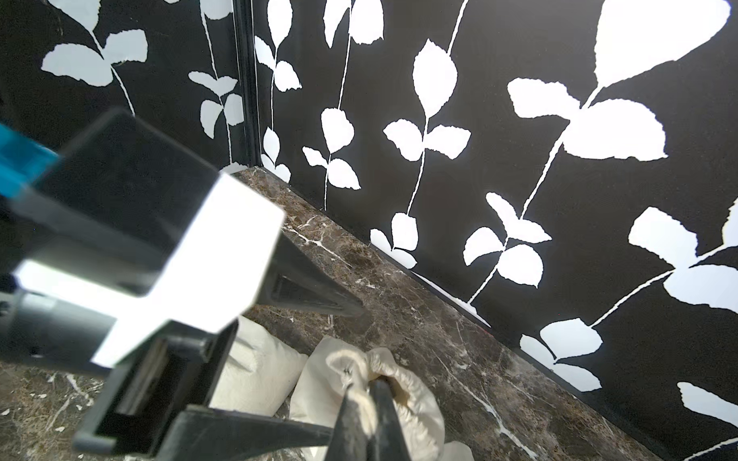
is point (347, 303) behind point (252, 447) depth-wise Yes
Work out how far point (402, 417) is from the camera's viewpoint. A rough figure will do. 5 inches
What is the Euclidean distance between point (269, 178) and point (252, 447)? A rough figure will do. 30 inches
Between point (324, 188) and point (213, 270), what's closest to the camera? Point (213, 270)
Seen from the camera, which is farther off, point (550, 97) or point (269, 178)? Point (269, 178)
